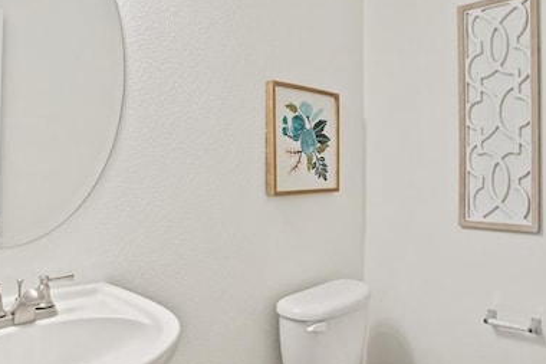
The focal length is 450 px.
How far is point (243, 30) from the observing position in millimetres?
1581

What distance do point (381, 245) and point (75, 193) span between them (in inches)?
54.6

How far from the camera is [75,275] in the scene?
1.14m

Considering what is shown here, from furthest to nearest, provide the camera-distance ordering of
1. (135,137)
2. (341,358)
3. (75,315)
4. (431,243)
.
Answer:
1. (431,243)
2. (341,358)
3. (135,137)
4. (75,315)

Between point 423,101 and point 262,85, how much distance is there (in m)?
0.76

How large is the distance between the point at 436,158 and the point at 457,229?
31 cm

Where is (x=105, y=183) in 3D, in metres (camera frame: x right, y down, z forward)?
(-0.44, 0.00, 1.21)

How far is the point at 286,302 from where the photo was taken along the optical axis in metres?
1.58

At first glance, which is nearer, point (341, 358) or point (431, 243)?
point (341, 358)

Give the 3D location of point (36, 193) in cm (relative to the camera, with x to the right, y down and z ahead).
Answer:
(-57, 3, 110)

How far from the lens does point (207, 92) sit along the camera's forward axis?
1455mm

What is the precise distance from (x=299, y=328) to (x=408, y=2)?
57.7 inches

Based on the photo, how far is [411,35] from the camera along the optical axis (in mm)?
1998

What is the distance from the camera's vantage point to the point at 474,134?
180cm

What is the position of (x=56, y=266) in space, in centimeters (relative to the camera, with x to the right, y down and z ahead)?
(-53, 21, 112)

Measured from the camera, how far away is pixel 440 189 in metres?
1.90

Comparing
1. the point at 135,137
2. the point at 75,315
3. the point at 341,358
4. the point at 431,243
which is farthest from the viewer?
the point at 431,243

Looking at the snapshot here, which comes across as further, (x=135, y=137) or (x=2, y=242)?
(x=135, y=137)

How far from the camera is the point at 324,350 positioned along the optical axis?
155 centimetres

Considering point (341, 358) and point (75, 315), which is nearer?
point (75, 315)

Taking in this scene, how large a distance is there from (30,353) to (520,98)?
1753mm

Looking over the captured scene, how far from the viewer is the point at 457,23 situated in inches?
73.1

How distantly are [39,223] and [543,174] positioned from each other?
1652 millimetres
